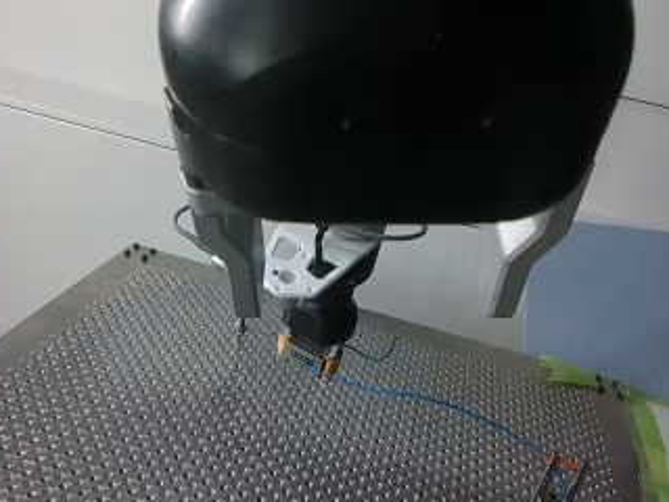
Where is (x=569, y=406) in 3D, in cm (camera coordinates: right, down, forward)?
(33.1, 22.0, 89.5)

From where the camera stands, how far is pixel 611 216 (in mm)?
1522

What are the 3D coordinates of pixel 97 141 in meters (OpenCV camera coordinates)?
(-0.569, -0.263, 1.529)

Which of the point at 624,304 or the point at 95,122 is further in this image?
the point at 95,122

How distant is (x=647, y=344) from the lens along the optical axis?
1.092m

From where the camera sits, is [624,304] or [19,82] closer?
[624,304]

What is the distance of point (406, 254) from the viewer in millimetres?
1492

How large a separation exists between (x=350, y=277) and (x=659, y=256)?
955 mm

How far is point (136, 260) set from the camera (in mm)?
1028

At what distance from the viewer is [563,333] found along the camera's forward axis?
111.3 centimetres

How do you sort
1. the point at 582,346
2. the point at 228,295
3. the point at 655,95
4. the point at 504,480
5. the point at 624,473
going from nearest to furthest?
the point at 504,480
the point at 624,473
the point at 228,295
the point at 582,346
the point at 655,95

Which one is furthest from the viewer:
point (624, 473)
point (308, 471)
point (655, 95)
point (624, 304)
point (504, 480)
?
point (655, 95)

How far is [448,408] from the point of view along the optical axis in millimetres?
832

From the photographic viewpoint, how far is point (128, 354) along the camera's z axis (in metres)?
0.801

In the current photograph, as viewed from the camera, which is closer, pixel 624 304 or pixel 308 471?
pixel 308 471

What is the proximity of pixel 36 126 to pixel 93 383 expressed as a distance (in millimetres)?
1034

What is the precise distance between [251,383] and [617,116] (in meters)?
1.080

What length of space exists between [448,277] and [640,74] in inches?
23.63

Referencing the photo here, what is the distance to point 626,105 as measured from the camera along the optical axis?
1.428 meters

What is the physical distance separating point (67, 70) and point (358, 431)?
1.431m

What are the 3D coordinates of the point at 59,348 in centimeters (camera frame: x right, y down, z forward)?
(-34.2, 12.1, 78.4)

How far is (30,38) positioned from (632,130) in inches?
60.82

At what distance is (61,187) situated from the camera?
1.601 meters
